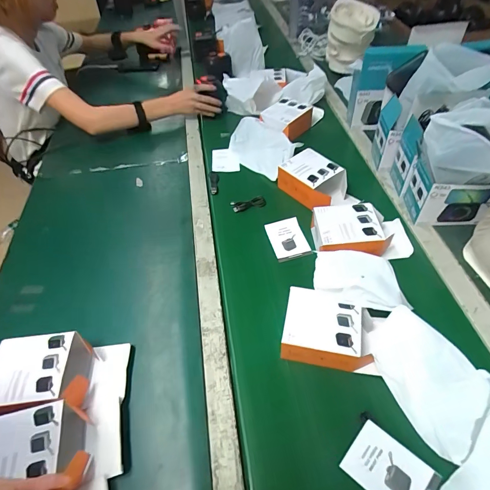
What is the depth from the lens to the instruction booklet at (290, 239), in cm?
67.8
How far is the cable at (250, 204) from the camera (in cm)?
74.2
